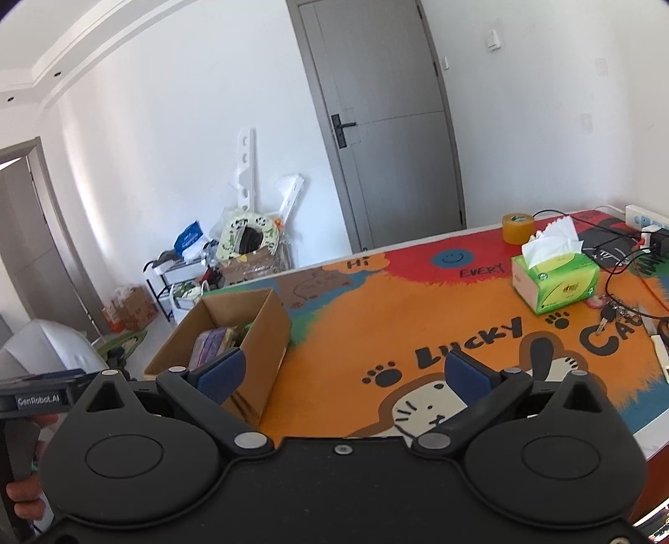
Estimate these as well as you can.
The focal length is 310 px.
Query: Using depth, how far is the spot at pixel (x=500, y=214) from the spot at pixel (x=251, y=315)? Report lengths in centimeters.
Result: 148.5 cm.
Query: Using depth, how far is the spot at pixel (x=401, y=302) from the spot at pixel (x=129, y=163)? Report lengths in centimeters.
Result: 242.3 cm.
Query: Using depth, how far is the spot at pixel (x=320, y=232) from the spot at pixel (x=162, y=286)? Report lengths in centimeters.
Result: 142.3 cm.
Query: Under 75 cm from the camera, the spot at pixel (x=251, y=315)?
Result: Yes.
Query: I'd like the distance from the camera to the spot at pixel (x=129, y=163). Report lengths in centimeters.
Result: 191.8 cm.
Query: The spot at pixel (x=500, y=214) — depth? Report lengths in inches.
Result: 60.1 in.
